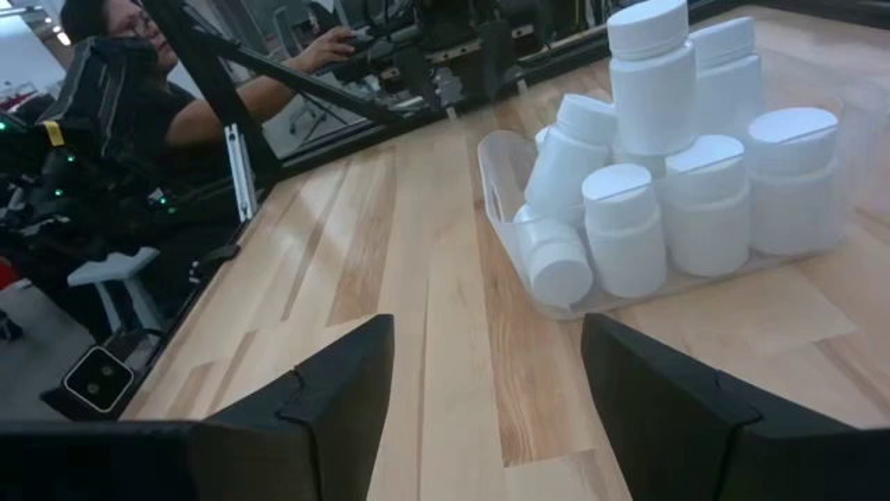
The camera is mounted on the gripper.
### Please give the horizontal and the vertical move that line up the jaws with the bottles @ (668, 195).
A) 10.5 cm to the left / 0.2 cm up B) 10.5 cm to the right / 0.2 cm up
B)

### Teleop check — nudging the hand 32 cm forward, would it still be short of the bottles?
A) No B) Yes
A)

